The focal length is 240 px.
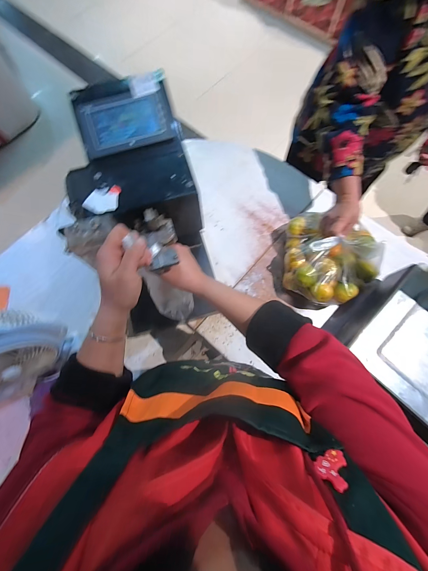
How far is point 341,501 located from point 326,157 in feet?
2.291

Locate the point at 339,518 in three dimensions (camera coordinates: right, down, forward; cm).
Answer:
(8.4, 15.6, 16.4)

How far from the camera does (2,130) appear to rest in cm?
165.1

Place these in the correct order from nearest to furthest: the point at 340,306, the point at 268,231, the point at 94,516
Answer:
the point at 94,516 < the point at 340,306 < the point at 268,231

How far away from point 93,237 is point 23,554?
0.313 metres

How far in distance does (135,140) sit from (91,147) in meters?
0.069

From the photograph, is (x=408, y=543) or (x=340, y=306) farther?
(x=340, y=306)

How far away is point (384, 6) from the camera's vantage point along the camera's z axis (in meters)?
0.471

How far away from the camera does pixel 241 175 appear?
32.53 inches

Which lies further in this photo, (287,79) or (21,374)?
(287,79)

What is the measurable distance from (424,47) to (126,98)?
618 millimetres

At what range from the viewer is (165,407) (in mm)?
298

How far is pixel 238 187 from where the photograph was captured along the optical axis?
2.678 feet

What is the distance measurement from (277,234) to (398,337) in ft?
1.358

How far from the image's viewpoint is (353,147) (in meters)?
0.588

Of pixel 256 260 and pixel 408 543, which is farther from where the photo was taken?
pixel 256 260

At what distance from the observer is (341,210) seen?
582 mm

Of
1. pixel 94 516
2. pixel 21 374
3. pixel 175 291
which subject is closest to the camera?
pixel 94 516

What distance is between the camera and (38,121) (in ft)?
5.982

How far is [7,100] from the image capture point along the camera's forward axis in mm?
1594

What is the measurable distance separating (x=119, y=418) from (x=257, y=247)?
597 millimetres

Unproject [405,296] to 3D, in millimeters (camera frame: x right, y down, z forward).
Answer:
(416, 24, 532)

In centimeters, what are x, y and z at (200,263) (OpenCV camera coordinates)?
(-3.8, -6.4, 70.3)
